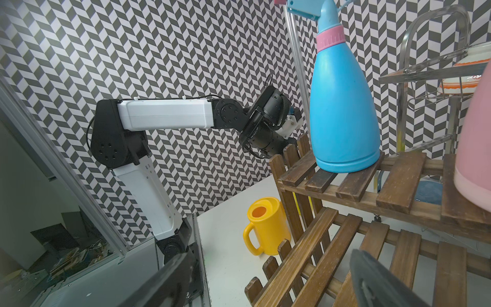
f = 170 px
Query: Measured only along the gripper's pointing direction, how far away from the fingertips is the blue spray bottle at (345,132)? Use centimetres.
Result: Roughly 11.9 cm ahead of the tips.
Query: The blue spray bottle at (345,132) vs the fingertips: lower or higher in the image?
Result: In the image, the blue spray bottle at (345,132) appears higher than the fingertips.
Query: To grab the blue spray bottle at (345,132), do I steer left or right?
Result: The blue spray bottle at (345,132)? right.
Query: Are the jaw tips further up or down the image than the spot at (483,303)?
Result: The jaw tips are further up in the image.
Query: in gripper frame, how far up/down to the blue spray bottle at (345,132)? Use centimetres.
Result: The gripper should go 2.8 cm up.
